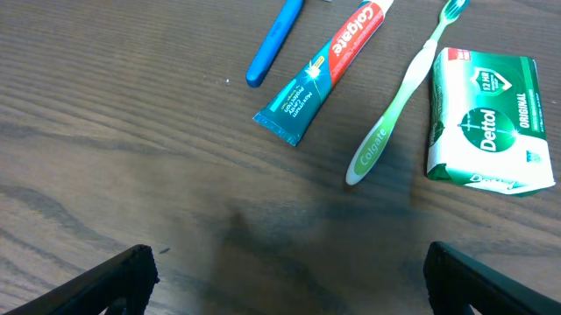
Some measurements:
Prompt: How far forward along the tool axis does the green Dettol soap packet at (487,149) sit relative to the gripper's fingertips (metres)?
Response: 0.066 metres forward.

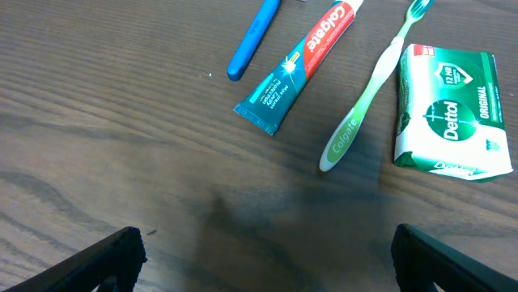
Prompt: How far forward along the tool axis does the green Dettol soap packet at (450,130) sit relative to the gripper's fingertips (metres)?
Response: 0.069 metres forward.

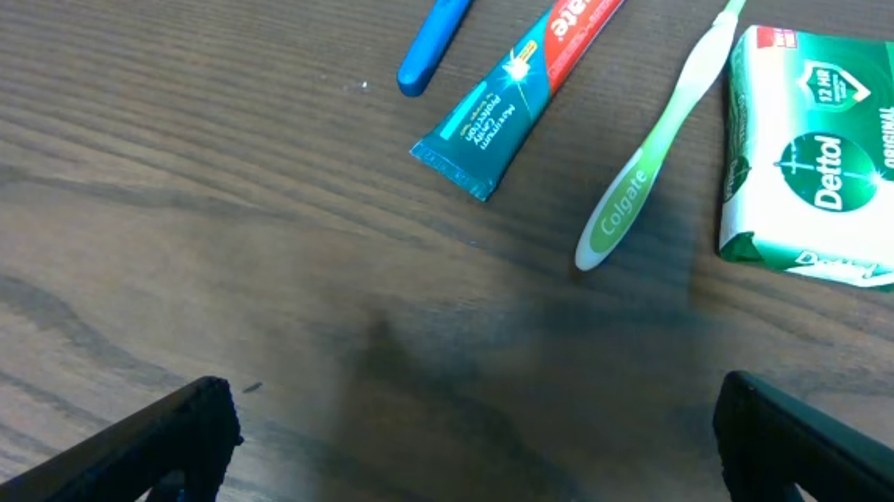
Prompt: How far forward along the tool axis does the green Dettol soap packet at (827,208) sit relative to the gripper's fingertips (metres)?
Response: 0.066 metres forward.

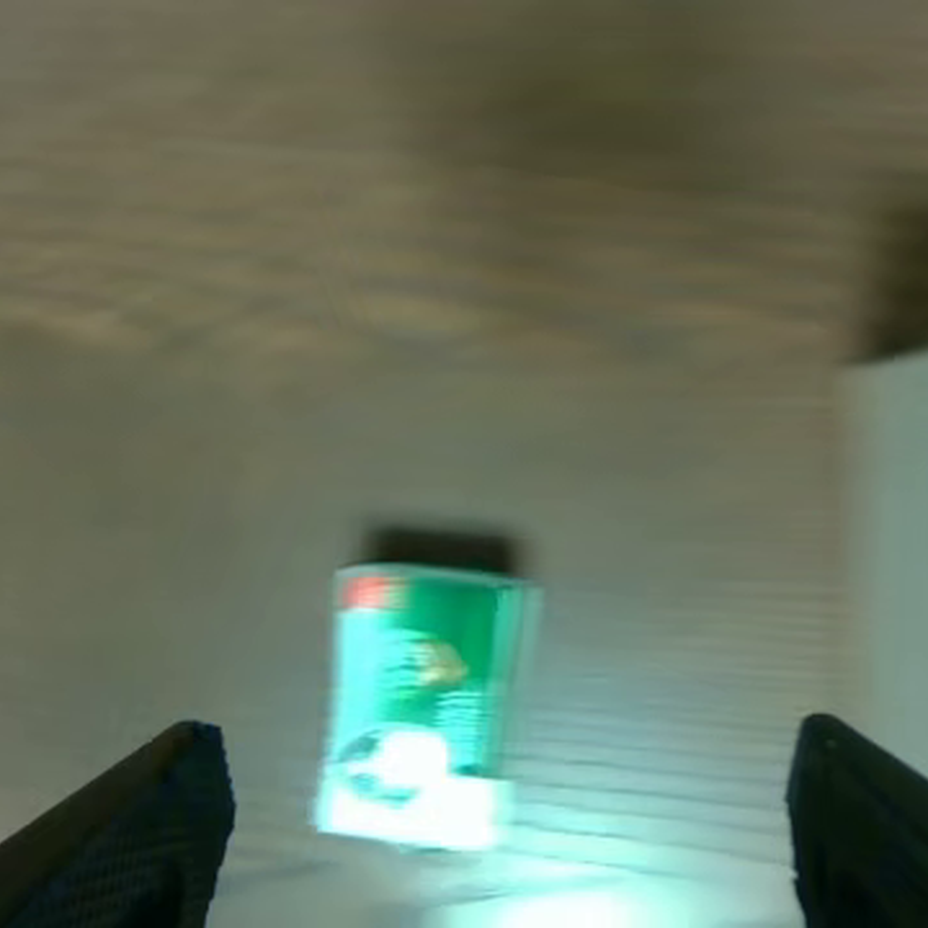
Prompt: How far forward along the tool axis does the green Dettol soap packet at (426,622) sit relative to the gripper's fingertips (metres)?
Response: 0.144 metres forward.

